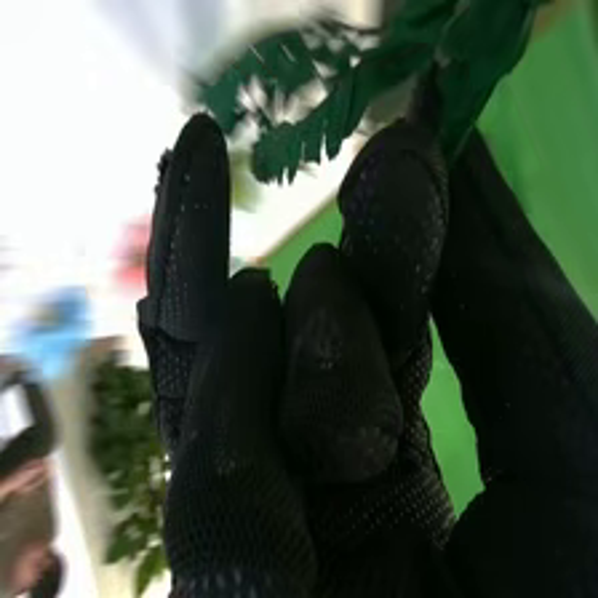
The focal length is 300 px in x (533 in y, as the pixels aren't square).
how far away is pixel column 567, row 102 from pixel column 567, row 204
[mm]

That's roughly 210 millimetres.

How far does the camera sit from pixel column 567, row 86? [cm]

110.5 centimetres from the camera.

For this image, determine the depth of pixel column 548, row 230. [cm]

113.4 centimetres from the camera.

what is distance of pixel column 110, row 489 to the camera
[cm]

About 237.9 centimetres.

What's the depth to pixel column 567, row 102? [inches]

Estimated at 43.6 inches.

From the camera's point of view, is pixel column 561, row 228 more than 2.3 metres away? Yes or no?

No.

